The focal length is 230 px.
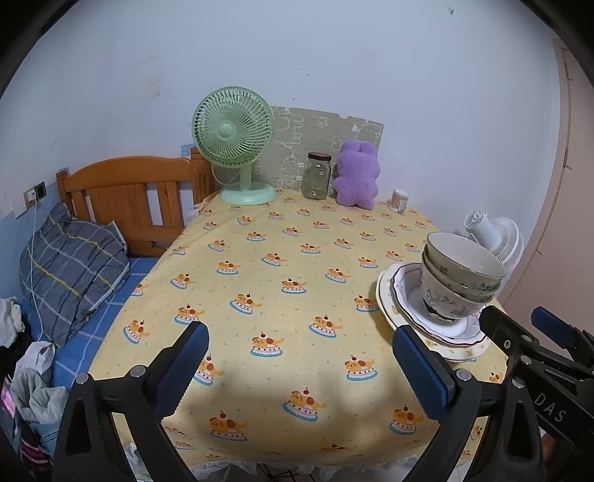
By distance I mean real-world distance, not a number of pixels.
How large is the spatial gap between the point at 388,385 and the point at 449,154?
0.833 m

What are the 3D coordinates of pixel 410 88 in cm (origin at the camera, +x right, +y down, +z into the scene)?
(37.2, -57.2, 54.0)

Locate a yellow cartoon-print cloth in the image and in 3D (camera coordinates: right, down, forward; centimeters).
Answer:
[282,267], at (-2.9, 1.5, 39.0)

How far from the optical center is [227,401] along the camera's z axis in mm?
191

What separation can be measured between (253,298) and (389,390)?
22.3cm

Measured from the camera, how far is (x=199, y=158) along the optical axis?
25.88 inches

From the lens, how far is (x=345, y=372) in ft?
0.777

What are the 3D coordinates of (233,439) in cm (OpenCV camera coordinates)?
(-6.2, 17.1, 15.8)

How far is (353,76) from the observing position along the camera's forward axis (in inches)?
21.14

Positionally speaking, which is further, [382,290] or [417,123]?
[417,123]

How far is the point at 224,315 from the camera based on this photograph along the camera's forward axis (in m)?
0.290

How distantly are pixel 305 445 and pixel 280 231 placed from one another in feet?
1.356

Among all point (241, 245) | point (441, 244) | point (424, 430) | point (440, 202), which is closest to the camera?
point (424, 430)

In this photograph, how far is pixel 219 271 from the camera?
363 mm

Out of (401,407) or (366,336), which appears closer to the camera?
(401,407)

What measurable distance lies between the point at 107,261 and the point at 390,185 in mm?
1095

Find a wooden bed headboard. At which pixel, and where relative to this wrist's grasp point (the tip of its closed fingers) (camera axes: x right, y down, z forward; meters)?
(126,197), offset (-0.716, -0.291, 0.593)

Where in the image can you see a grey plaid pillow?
(71, 260)

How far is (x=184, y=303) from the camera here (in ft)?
0.962

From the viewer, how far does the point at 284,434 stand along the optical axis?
0.170 metres
